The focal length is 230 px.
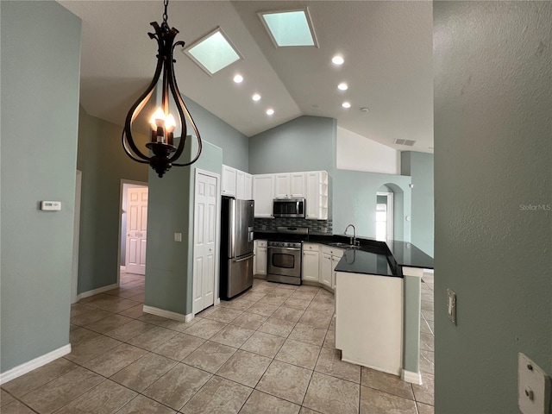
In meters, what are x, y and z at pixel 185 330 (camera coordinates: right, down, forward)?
(-1.11, 1.52, 2.82)

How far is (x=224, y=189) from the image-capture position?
4355mm

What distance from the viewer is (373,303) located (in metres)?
2.18

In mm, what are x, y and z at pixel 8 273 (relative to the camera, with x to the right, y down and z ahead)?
(-2227, 556, 1909)

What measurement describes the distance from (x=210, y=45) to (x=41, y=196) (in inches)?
102

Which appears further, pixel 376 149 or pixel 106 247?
pixel 376 149

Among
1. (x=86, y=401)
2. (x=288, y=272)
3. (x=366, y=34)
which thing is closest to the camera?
(x=86, y=401)

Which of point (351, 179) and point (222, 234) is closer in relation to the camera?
point (222, 234)

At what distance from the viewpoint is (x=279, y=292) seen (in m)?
4.27

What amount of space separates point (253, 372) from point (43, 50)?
11.5 feet

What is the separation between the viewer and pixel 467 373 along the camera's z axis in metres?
0.70

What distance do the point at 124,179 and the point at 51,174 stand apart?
2.44 m

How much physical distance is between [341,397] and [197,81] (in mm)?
4228

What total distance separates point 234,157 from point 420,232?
4.97 meters

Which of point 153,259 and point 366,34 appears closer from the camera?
point 366,34

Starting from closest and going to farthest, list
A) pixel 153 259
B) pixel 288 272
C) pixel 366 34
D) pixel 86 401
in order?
pixel 86 401, pixel 366 34, pixel 153 259, pixel 288 272

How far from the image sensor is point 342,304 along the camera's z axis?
2299 millimetres

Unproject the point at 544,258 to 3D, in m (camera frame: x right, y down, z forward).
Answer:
(0.48, 0.09, 0.41)

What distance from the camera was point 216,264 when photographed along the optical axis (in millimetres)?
3623

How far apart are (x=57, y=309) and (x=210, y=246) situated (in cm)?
175

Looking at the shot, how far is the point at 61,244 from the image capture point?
2.27 m

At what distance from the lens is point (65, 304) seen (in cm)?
230

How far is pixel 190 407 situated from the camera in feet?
5.57
